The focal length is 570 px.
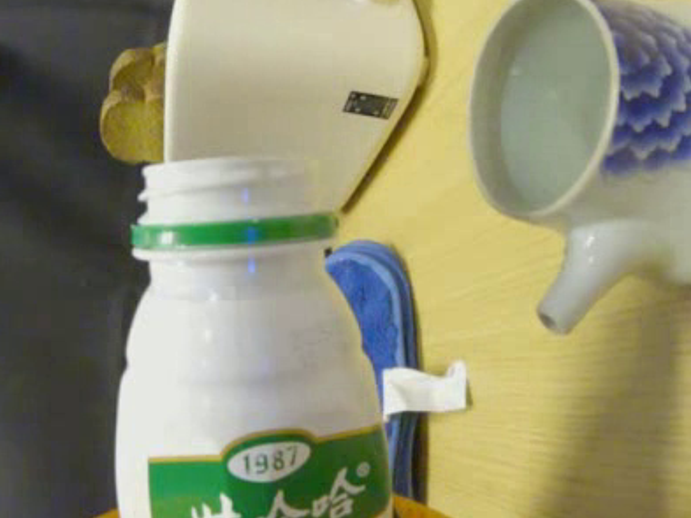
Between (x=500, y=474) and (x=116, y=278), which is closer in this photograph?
(x=500, y=474)

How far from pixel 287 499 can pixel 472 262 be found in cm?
23.3

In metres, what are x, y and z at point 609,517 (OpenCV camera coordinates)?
(0.106, 0.109, 0.178)

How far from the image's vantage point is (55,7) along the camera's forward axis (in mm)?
378

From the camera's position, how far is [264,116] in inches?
13.59

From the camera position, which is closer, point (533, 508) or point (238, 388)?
point (238, 388)

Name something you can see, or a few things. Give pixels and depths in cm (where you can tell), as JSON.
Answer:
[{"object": "white water bottle", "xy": [255, 469]}, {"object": "blue cloth", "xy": [375, 302], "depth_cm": 34.2}]

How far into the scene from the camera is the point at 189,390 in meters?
0.082

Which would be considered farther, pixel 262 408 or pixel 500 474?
pixel 500 474

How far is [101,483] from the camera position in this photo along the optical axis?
1.286 ft

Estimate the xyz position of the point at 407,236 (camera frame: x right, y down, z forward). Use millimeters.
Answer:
(41, -17, 369)

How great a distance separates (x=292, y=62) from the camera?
11.98 inches

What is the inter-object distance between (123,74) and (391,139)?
0.196m

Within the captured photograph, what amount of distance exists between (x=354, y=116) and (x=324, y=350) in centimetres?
28.9

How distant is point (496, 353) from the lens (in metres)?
0.270

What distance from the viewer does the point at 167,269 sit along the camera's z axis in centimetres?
8.6

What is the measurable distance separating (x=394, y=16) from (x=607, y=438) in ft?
0.927

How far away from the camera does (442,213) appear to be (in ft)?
1.082
